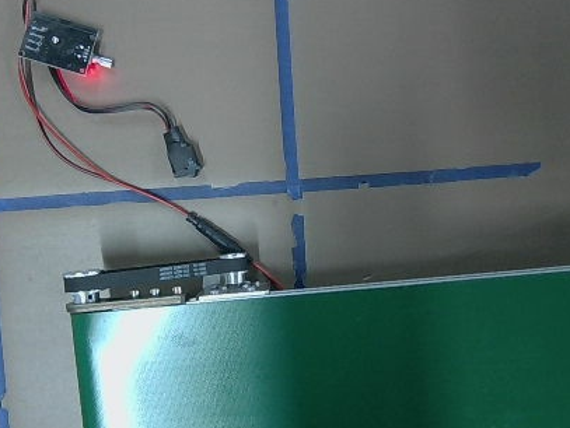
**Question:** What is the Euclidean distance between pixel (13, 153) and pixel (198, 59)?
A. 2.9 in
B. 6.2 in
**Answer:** B

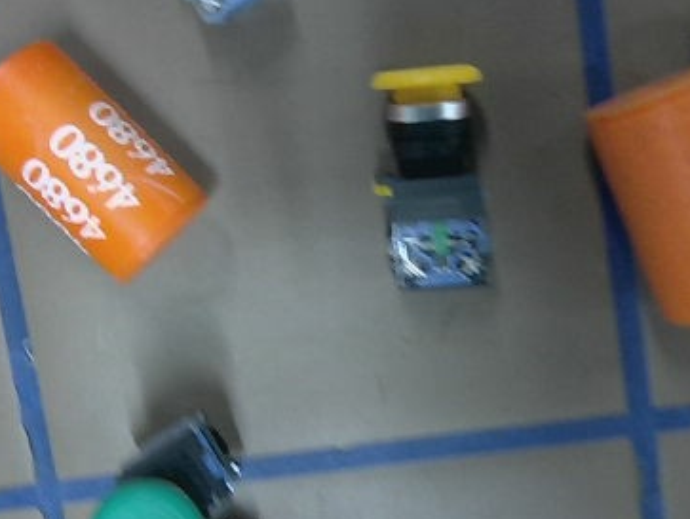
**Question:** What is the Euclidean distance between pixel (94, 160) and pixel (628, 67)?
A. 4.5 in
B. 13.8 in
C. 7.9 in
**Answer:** C

